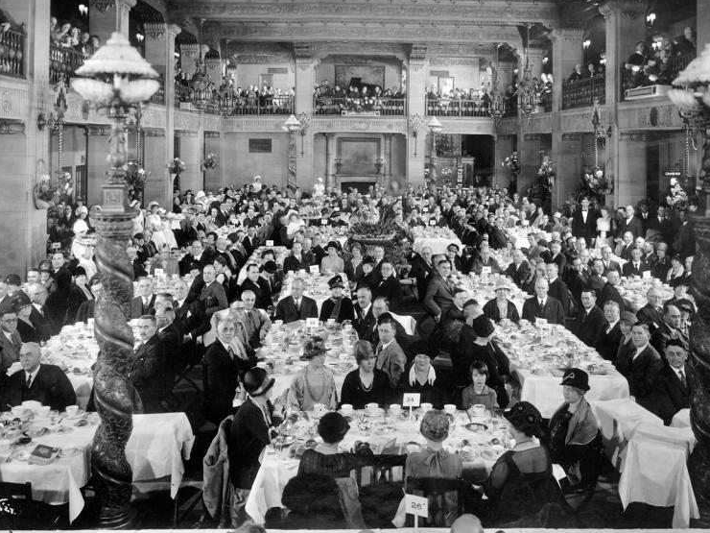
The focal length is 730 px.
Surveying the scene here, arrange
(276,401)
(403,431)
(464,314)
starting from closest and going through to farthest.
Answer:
(403,431)
(276,401)
(464,314)

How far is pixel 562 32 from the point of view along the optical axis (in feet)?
77.1

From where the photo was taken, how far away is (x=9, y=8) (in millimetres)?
13664

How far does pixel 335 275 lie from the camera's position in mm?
12826

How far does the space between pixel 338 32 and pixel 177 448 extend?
2387 centimetres

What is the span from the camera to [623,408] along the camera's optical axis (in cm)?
688

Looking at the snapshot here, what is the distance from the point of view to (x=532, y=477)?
4.90 m

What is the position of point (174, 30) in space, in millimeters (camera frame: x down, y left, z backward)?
(-7293, 5588, -22837)

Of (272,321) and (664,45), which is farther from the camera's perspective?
(664,45)

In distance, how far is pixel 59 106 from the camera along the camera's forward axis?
14421 mm

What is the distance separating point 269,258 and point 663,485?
8450mm

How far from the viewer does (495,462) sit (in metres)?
5.38

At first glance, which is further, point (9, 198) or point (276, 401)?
point (9, 198)

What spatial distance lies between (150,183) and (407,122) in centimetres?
1355

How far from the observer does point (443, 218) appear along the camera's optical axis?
22.8 metres

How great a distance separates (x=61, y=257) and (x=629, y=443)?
8.53 meters

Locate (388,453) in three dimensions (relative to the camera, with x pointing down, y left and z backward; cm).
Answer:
(149, -26, -579)

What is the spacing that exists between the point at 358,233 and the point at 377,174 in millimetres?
18904

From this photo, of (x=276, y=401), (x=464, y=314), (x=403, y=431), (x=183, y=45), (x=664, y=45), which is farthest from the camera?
(x=183, y=45)

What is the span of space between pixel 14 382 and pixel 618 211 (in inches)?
587

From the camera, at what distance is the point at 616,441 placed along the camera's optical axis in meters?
6.68

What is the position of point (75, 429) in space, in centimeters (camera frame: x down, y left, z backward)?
(137, 235, -614)

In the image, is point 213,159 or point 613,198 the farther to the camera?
point 213,159
